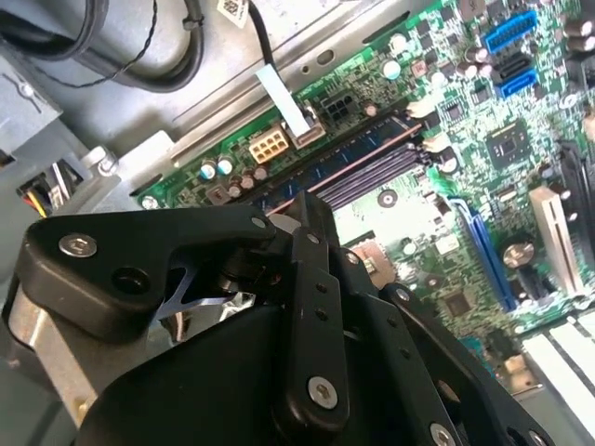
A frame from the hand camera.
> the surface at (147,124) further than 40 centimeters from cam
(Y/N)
N
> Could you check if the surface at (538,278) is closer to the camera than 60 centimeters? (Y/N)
Y
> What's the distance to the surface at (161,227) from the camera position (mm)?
Approximately 88 millimeters
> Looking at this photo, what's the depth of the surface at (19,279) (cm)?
Approximately 6.8 centimeters
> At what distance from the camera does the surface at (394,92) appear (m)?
Approximately 0.187 meters
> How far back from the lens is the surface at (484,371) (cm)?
Approximately 9.4 centimeters
